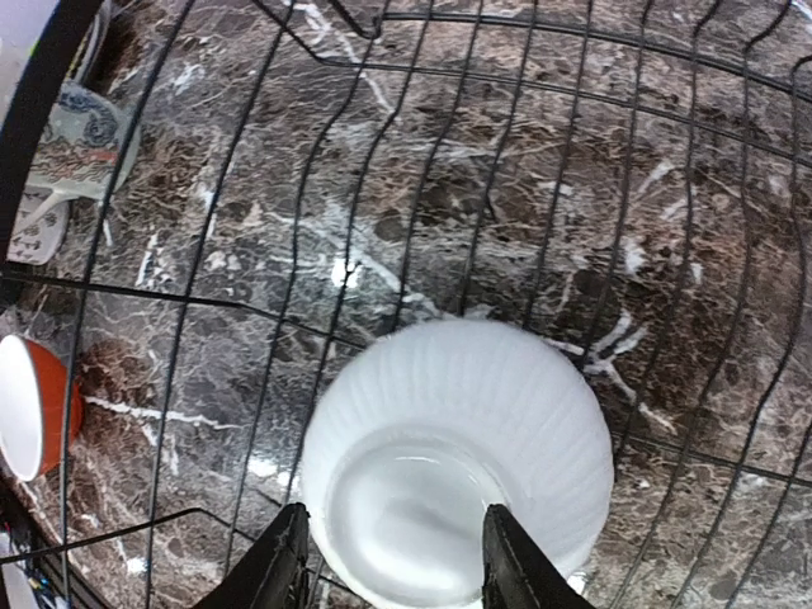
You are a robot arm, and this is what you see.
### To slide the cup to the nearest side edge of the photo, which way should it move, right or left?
left

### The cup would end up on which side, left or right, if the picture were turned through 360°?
left

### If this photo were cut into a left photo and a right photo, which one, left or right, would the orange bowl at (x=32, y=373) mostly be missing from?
right

